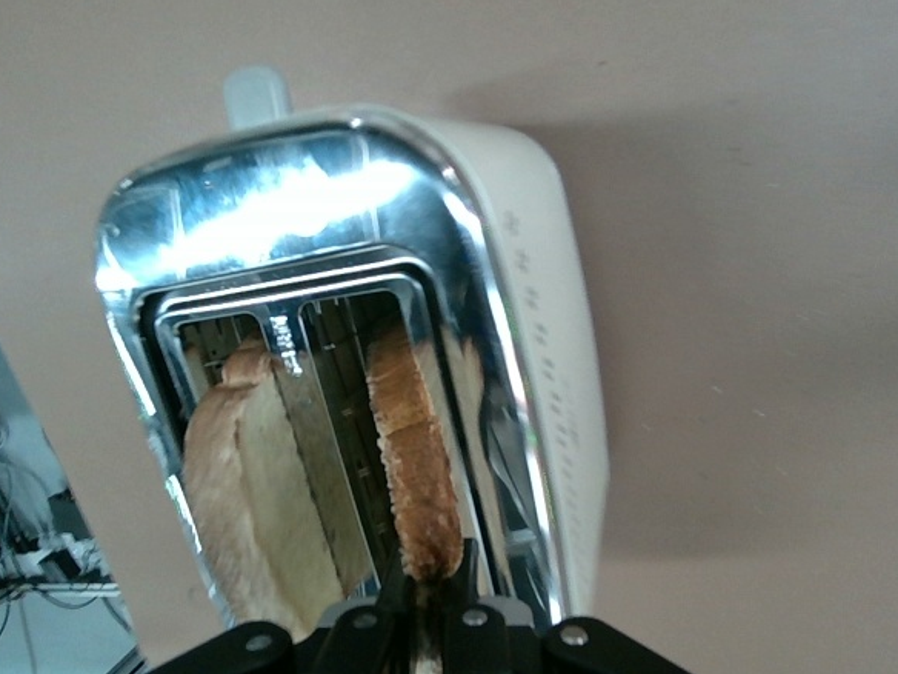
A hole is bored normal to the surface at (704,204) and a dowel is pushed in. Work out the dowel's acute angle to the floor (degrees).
90
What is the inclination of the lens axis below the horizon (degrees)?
65
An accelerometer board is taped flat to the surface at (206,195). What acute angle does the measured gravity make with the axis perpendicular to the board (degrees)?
9
